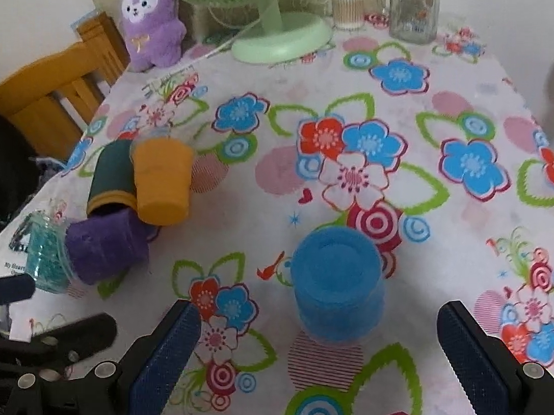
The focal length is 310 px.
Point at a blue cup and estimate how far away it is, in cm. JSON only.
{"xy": [337, 283], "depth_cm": 17.4}
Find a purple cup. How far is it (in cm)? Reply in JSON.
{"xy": [103, 249], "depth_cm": 24.0}
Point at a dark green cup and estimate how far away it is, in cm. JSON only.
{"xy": [109, 180], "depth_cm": 27.9}
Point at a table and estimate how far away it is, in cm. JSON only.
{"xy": [499, 185], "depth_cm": 28.5}
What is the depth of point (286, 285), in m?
0.259
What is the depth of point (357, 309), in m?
0.175
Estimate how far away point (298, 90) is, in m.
0.395
